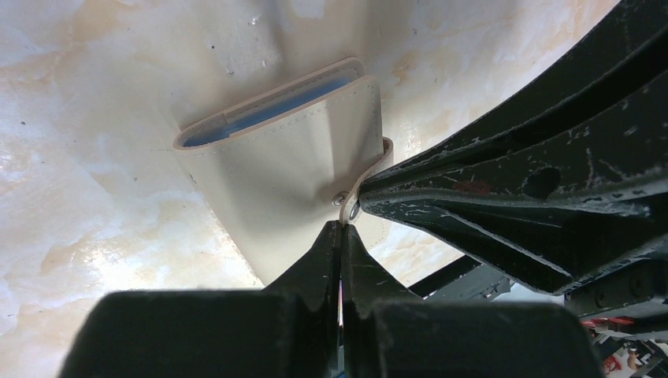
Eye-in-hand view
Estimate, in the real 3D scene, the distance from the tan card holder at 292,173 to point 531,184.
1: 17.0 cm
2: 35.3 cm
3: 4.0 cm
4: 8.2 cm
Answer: 4
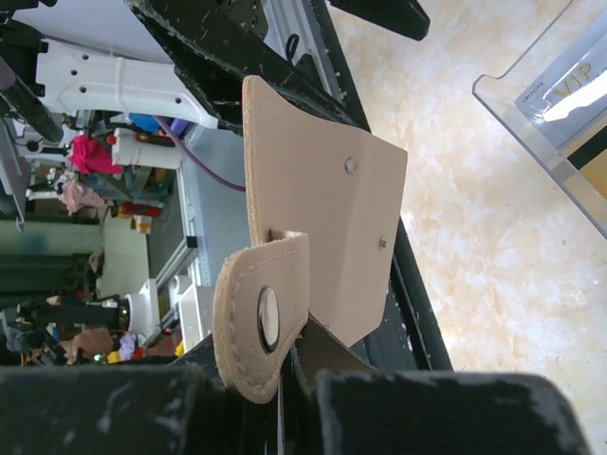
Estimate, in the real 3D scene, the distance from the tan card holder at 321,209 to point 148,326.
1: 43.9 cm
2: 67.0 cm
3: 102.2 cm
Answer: 3
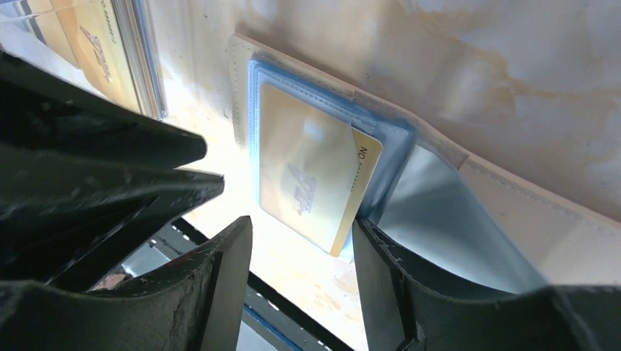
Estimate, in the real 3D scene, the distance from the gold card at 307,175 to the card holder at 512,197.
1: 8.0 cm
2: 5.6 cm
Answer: 1
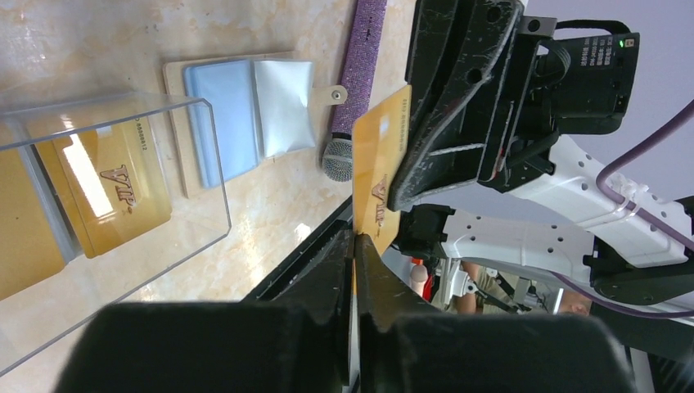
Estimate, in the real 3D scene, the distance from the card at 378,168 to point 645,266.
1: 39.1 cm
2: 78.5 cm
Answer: 1
